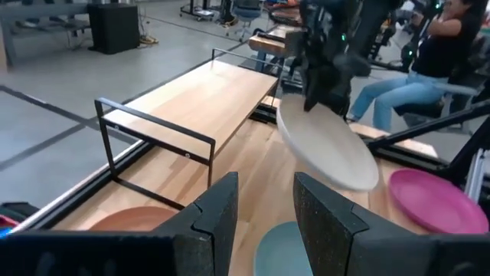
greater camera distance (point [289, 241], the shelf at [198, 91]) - the shelf at [198, 91]
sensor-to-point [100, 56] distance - 322.3 cm
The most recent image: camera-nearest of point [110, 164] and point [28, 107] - point [110, 164]
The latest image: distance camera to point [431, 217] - 53.9 cm
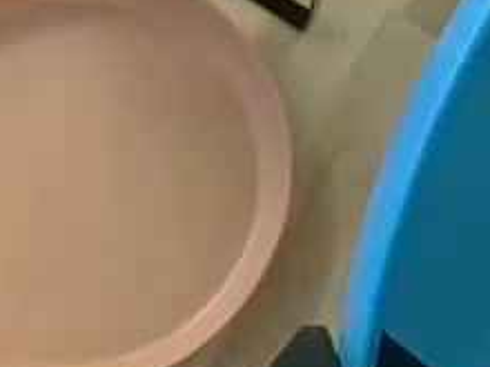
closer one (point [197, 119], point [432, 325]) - point [432, 325]
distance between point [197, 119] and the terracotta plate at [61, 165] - 6.2 cm
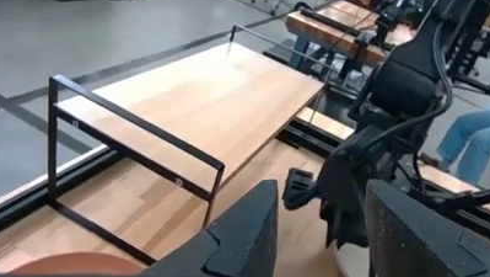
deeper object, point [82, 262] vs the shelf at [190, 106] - the shelf at [190, 106]
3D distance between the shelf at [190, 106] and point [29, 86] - 212.1 cm
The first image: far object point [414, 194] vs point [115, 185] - point [414, 194]
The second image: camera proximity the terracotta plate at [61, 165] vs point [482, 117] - point [482, 117]
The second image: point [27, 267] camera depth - 30.6 cm
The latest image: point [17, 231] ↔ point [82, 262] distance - 9.2 cm
